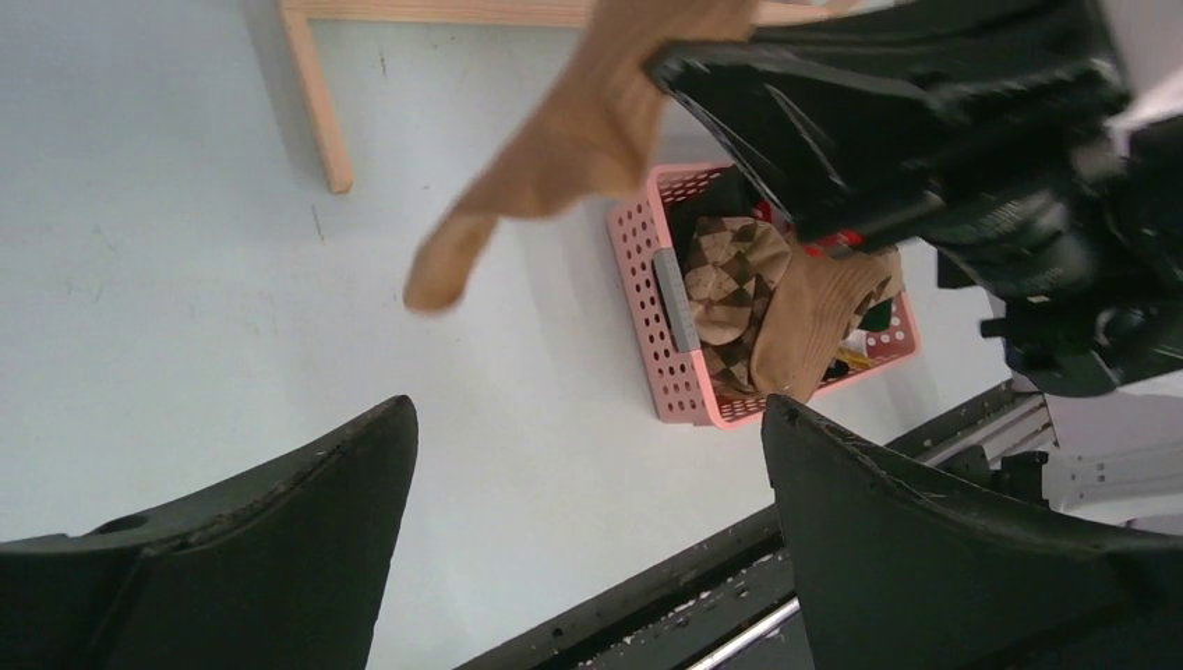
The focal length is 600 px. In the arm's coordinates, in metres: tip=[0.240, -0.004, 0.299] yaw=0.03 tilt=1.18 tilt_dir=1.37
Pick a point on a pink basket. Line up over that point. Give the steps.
Pink basket: pixel (638, 226)
Where the gripper would land: (380, 454)
Offset right in the picture ≈ 0.179 m
Offset up in the picture ≈ 0.181 m
Picture right, in the arm's axes = (cos(yaw), sin(yaw)) = (cos(0.03), sin(0.03)) = (1.000, 0.030)
Picture up, in the arm's axes = (-sin(yaw), cos(yaw)) = (-0.030, 1.000)
Move = offset right · picture right + offset up · picture up = 0.179 · (1.000, 0.030) + 0.181 · (-0.030, 1.000) = (0.174, 0.186) m
Target = tip + move = (0.240, -0.004) + (0.174, 0.186) = (0.414, 0.182) m
Distance to move = √(0.174² + 0.186²) = 0.255 m
Lined up already (within 0.02 m)? 0.255 ≥ 0.02, so no
